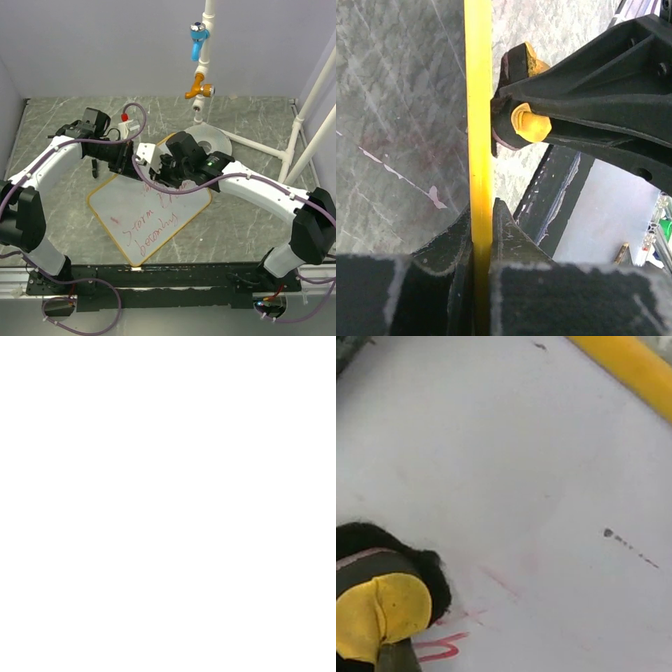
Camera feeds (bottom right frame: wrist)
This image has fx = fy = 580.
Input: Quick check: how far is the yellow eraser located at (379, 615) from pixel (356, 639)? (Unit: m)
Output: 0.008
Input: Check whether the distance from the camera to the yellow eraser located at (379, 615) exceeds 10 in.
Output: no
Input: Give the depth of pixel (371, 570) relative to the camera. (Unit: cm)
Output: 12.6
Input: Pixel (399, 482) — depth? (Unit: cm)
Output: 12.8
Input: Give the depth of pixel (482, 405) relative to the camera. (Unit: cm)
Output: 11.5
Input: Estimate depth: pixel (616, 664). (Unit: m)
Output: 0.148
